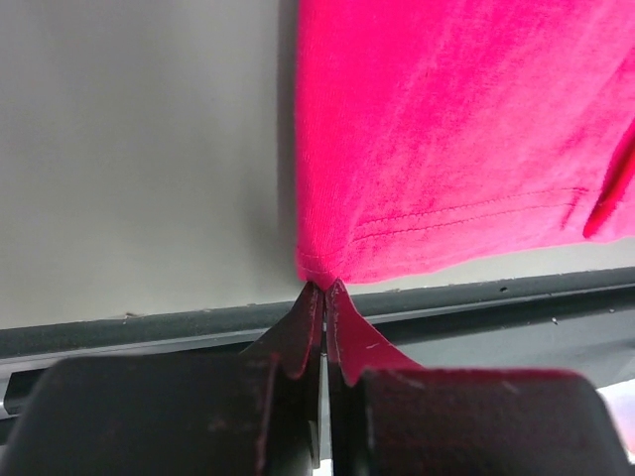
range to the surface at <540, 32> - 4.1 inches
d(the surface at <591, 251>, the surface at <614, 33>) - 4.6 inches
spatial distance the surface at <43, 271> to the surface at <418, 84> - 4.7 inches
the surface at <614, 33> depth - 4.4 inches
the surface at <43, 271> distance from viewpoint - 4.4 inches
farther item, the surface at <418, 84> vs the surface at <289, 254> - the surface at <289, 254>
